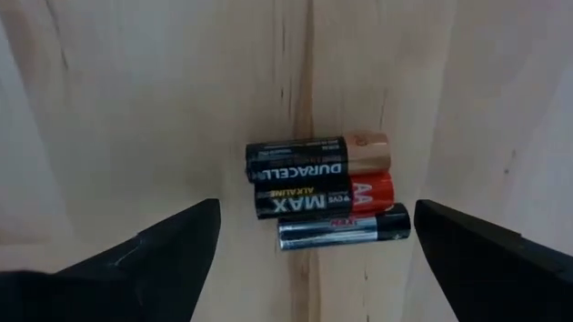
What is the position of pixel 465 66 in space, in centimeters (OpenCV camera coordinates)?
(6.2, -3.3, 10.2)

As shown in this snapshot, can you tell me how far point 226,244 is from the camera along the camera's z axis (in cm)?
12.0

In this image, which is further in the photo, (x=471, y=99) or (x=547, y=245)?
(x=547, y=245)

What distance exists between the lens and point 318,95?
0.102 metres

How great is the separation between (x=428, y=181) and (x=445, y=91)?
0.035m

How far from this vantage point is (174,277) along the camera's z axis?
0.074 metres

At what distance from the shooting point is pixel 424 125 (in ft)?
0.355

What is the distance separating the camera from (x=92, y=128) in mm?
100

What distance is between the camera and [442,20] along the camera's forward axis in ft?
0.315

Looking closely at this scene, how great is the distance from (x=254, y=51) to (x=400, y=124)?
5.8 cm

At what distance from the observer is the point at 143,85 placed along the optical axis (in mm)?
96

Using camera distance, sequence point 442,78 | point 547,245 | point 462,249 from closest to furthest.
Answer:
point 462,249
point 442,78
point 547,245

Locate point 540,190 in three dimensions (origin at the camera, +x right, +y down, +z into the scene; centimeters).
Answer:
(10.7, 1.2, 12.3)

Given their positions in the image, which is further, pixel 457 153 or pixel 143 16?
pixel 457 153

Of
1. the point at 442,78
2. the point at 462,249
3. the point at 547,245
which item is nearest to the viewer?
the point at 462,249

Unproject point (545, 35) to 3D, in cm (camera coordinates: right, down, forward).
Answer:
(8.8, -4.3, 10.0)

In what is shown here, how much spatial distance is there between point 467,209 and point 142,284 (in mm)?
123

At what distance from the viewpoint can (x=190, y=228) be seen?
82mm

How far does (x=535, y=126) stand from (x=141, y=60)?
0.144 metres

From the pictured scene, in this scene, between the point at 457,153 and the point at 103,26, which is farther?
the point at 457,153

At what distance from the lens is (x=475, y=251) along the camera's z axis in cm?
7.5

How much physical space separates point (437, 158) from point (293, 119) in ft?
0.192

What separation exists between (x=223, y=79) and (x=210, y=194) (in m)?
0.043
